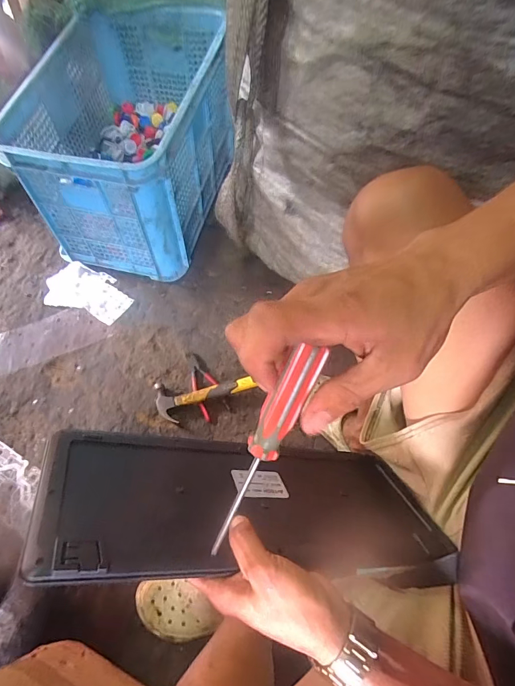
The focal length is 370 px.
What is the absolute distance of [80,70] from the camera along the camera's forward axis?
3.083 ft

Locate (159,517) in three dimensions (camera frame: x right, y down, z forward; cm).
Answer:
(-8.7, 15.5, 29.8)

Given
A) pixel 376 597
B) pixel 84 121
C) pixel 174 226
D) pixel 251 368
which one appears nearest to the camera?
pixel 251 368

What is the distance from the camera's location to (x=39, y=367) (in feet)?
2.579

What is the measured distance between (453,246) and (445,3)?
300 millimetres

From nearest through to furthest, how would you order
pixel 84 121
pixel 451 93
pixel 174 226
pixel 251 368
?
1. pixel 251 368
2. pixel 451 93
3. pixel 174 226
4. pixel 84 121

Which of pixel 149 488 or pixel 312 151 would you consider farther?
pixel 312 151

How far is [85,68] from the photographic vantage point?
0.941 meters

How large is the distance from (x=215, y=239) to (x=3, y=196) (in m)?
0.593

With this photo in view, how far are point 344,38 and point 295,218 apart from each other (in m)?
0.287

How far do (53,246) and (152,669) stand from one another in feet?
3.232

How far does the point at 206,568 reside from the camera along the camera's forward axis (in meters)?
0.268

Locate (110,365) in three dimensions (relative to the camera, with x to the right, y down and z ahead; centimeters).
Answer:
(-33.3, 5.7, 80.5)

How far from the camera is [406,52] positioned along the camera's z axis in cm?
45.2

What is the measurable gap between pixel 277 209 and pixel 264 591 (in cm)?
68.2

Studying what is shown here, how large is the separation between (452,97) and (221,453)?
0.451 meters

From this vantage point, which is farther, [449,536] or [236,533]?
[449,536]

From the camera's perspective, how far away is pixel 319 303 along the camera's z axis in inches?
8.04

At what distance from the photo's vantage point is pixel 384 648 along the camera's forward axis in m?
0.251

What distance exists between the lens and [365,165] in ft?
1.875

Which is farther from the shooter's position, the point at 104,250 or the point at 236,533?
the point at 104,250

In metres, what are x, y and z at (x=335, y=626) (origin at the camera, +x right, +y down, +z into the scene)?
(0.056, 0.206, 0.246)

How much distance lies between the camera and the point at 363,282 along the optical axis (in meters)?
0.216
